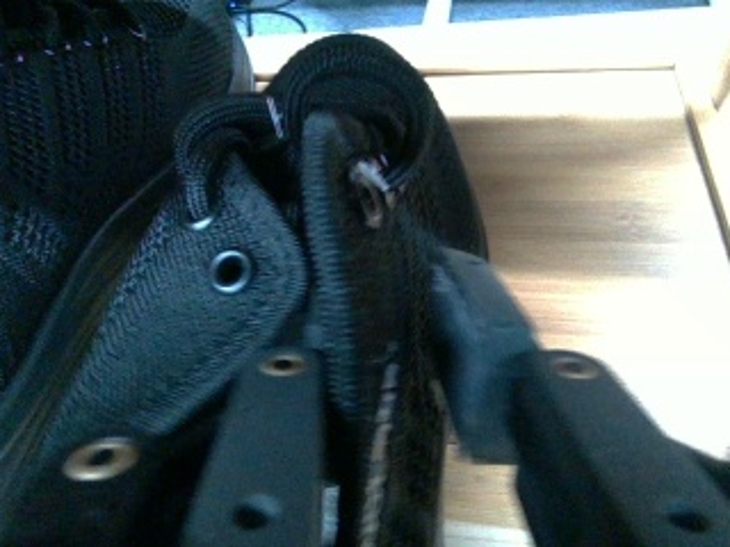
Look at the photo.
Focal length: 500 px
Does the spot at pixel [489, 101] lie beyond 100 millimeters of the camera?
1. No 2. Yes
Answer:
2
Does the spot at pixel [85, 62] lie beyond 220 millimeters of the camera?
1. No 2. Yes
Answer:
1
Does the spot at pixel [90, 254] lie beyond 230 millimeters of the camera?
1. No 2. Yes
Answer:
1
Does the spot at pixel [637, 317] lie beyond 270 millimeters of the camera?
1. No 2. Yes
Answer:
1
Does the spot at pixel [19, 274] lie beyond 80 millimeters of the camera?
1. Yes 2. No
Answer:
1
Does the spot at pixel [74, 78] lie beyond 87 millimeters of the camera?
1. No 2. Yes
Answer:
2
